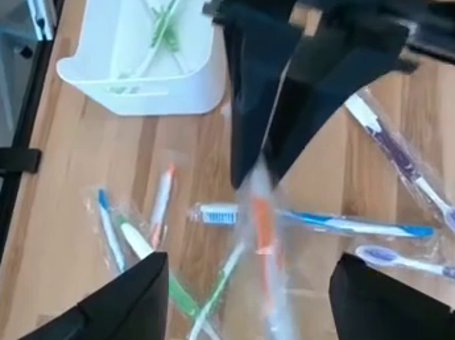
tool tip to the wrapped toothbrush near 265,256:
5cm.
